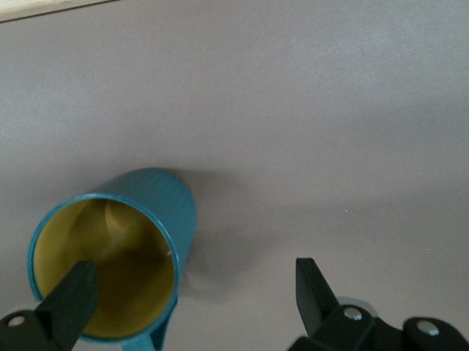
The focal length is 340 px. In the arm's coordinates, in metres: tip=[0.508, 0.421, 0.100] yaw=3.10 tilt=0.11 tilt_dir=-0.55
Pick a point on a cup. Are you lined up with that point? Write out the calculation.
Cup: pixel (131, 225)
Spot straight below the gripper: (216, 210)
Gap right in the picture ≈ -0.066 m
Gap up in the picture ≈ -0.012 m
Picture right, in the arm's axes = (cos(yaw), sin(yaw)) = (cos(3.10), sin(3.10)) = (-0.999, 0.042)
Picture up, in the arm's axes = (-sin(yaw), cos(yaw)) = (-0.042, -0.999)
Move = gap right · picture right + gap up · picture up = -0.066 · (-0.999, 0.042) + (-0.012) · (-0.042, -0.999) = (0.066, 0.009) m
New position = tip + move = (0.508, 0.421) + (0.066, 0.009) = (0.574, 0.430) m
Length of the move = √(0.066² + 0.009²) = 0.067 m
Lined up (within 0.02 m)? 0.067 ≥ 0.02, so no
